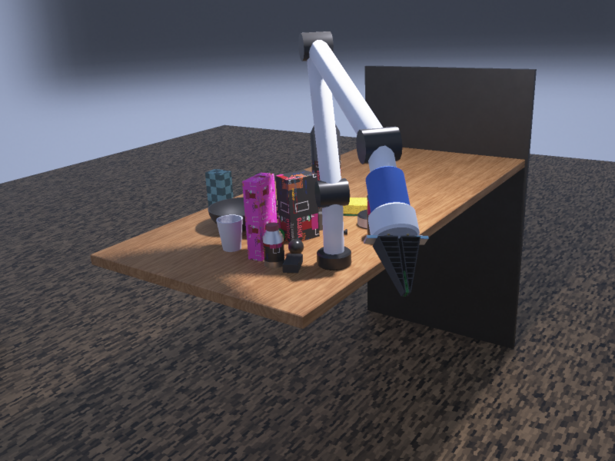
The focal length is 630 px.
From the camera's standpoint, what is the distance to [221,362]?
265.8cm

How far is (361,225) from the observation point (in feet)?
5.716

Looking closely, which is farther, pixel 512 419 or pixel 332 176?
pixel 512 419

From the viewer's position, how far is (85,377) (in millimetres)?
2592

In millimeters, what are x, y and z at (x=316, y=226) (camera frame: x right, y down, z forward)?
(24, -11, 1686)

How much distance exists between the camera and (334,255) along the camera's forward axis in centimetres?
148.0

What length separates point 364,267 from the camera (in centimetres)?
149.2

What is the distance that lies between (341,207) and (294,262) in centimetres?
17.2

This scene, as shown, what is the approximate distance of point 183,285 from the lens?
1.465 metres

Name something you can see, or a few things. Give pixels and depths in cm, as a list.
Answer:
- box (297, 205): 163.4 cm
- cup (231, 232): 159.9 cm
- ball (296, 246): 156.3 cm

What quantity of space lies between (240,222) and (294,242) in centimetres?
15.1

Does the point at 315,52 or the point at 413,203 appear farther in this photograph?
the point at 413,203

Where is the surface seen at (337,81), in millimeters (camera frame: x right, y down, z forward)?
(62, -306, 1295)

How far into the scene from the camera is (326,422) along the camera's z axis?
2246 mm

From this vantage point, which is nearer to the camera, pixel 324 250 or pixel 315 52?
pixel 315 52

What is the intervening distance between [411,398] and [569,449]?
0.562 metres

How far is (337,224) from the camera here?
1462 mm

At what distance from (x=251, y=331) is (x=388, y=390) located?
0.760 meters
